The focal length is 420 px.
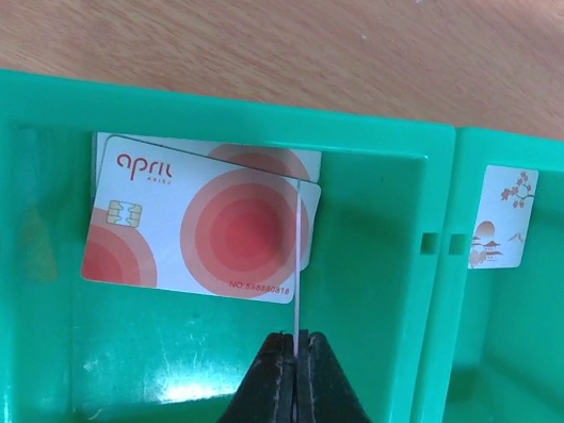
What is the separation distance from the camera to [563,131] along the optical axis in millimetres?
237

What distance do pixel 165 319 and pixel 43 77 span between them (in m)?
0.12

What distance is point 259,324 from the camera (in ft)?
0.65

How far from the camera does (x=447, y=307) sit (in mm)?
128

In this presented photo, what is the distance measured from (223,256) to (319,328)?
0.05m

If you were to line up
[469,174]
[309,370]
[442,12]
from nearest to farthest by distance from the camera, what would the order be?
[309,370] < [469,174] < [442,12]

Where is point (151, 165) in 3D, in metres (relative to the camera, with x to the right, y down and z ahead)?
(-0.048, -0.017, 0.154)

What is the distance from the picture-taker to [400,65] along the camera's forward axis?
0.20 meters

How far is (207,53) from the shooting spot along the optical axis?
0.17 meters

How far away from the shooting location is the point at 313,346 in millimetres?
83

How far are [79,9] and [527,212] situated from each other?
0.22m

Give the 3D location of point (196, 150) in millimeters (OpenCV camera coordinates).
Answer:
(-32, -23, 158)

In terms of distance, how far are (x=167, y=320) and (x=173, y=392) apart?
3.5 cm

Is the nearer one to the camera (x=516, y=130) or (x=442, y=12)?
(x=442, y=12)

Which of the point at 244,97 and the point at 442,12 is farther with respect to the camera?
the point at 442,12

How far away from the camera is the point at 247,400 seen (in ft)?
0.21

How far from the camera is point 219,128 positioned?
0.319 feet

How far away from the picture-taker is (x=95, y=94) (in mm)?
88

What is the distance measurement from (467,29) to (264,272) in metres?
0.15

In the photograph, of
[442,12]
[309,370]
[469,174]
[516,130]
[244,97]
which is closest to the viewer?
[309,370]

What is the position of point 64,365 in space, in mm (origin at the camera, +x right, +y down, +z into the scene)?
(-81, 58, 157)

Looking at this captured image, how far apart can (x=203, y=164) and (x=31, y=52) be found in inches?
2.80
